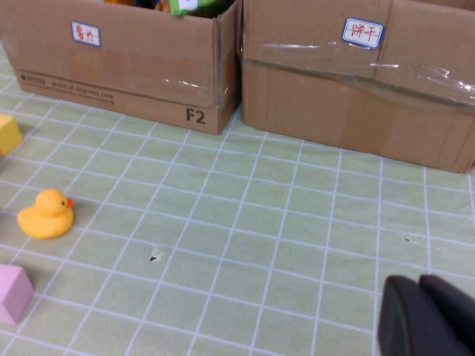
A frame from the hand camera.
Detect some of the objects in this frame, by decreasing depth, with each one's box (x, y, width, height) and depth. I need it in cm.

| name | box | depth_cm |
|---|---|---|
| brown cardboard box | [0, 0, 240, 134] | 52.2 |
| brown cardboard box | [243, 0, 232, 172] | 46.1 |
| yellow rubber duck | [18, 189, 56, 51] | 43.7 |

